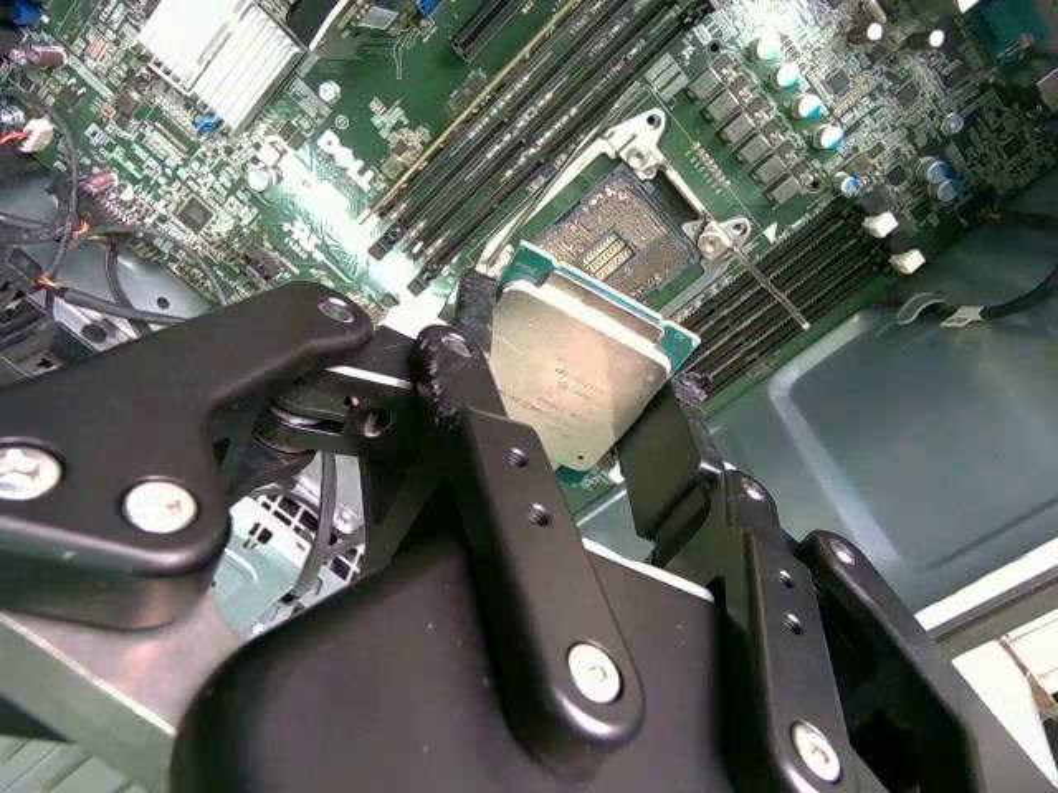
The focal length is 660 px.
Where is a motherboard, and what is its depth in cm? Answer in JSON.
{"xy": [696, 152], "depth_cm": 25.3}
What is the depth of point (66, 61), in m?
0.25
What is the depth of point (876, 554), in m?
0.19
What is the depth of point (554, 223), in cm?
26.6
